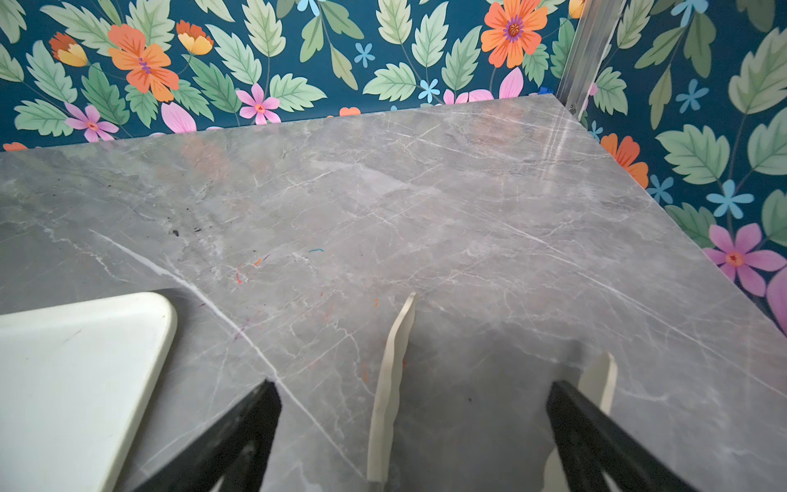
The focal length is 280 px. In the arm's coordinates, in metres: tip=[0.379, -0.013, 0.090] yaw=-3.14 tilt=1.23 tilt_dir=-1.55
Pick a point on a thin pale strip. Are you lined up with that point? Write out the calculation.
Thin pale strip: pixel (390, 383)
Spot straight below the gripper: (419, 442)
Error right in the picture ≈ -0.016 m
Error up in the picture ≈ 0.026 m
Picture right, in the arm's axes = (cos(yaw), sin(yaw)) = (cos(-3.14), sin(-3.14)) = (-1.000, -0.002)
Picture up, in the arm's axes = (-sin(yaw), cos(yaw)) = (0.002, -1.000)
Move = error right × picture right + error up × picture up = -0.016 × (-1.000, -0.002) + 0.026 × (0.002, -1.000) = (0.016, -0.026) m
Goal = tip + move = (0.379, -0.013) + (0.016, -0.026) = (0.395, -0.039) m
Distance to move = √(0.016² + (-0.026)²) = 0.031 m
Lined up (within 0.02 m)? 0.031 ≥ 0.02, so no
